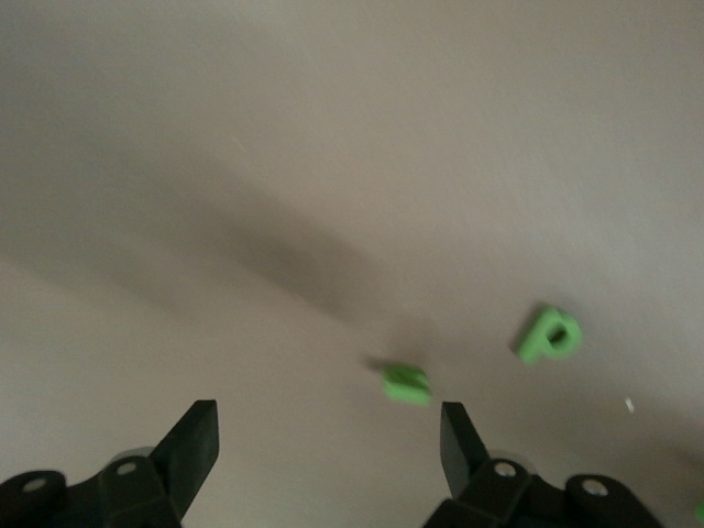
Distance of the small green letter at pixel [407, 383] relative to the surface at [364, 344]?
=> Just about 0.031 metres.
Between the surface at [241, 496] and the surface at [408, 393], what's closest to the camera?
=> The surface at [408, 393] is closer to the camera.
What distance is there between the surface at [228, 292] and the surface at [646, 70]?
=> My estimate is 0.227 metres.
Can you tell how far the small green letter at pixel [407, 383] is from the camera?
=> Close to 0.228 metres.
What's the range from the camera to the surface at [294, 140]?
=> Its depth is about 0.203 metres.
